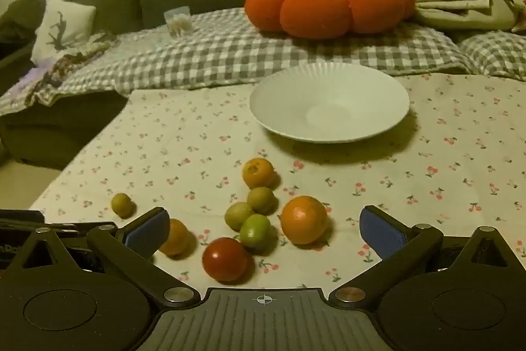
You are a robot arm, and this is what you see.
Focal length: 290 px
Q: Could you say which is larger in real life, the fat orange pumpkin cushion at pixel (328, 3) or the bright orange at pixel (303, 219)?
A: The fat orange pumpkin cushion
Q: Horizontal direction for moving the red tomato at pixel (225, 259) to the white plate at pixel (330, 103)? (left/right)
A: Right
Q: If the gripper picked up the red tomato at pixel (225, 259), would it bring it closer to the camera or farther from the camera to place it at the white plate at pixel (330, 103)?
A: Farther
Q: The smaller orange fruit at pixel (258, 172) is where the fat orange pumpkin cushion at pixel (328, 3) needs to go. Does it have to move closer to the camera or farther from the camera?
A: Closer
Q: To put the fat orange pumpkin cushion at pixel (328, 3) where the red tomato at pixel (225, 259) is, should it go right or left in the photo?
A: Left
